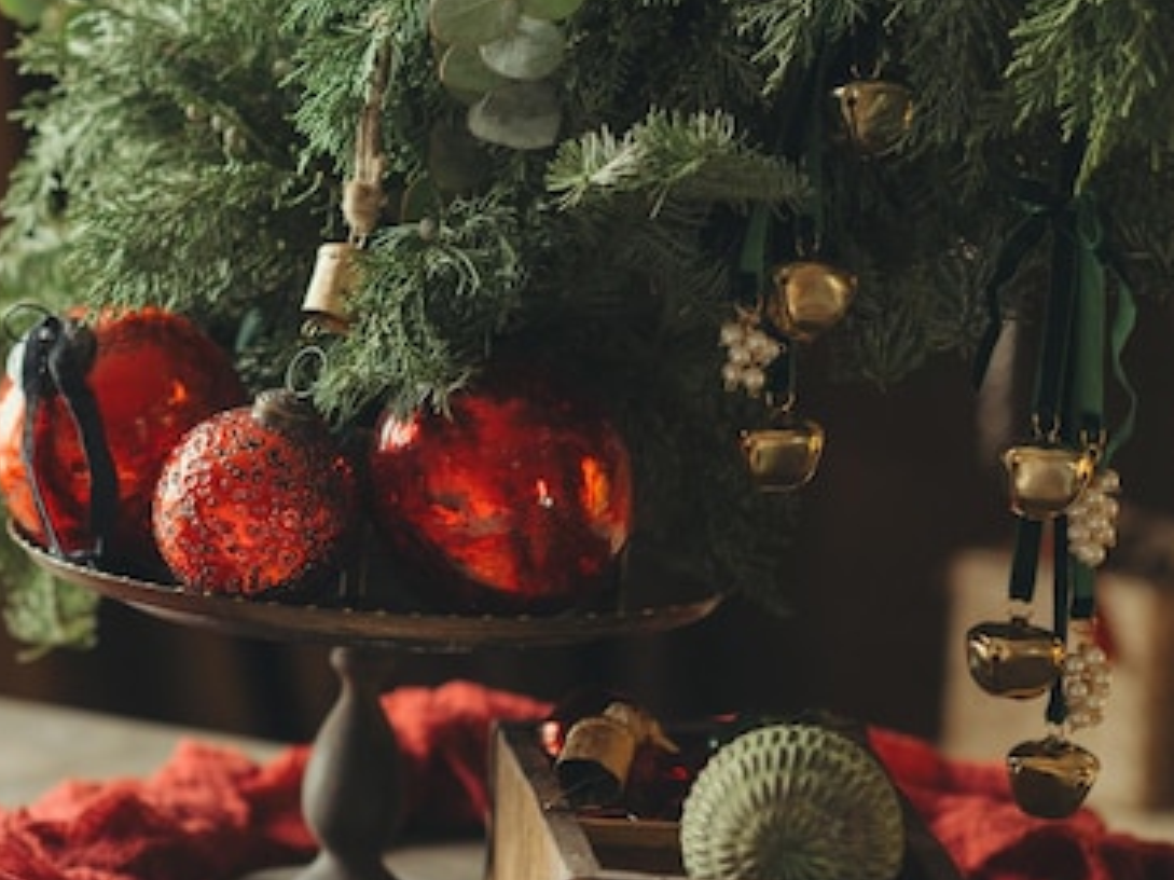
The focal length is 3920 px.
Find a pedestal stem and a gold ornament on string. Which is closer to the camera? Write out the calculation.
Pedestal stem: pixel (354, 794), depth ≈ 152.3 cm
Gold ornament on string: pixel (357, 221), depth ≈ 137.6 cm
Depths: 137.6 < 152.3
Closer to the camera: gold ornament on string
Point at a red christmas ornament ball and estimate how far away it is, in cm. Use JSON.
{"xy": [506, 490], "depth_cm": 137.1}
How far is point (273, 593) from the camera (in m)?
1.384
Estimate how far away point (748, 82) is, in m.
1.383
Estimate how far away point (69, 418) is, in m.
1.420
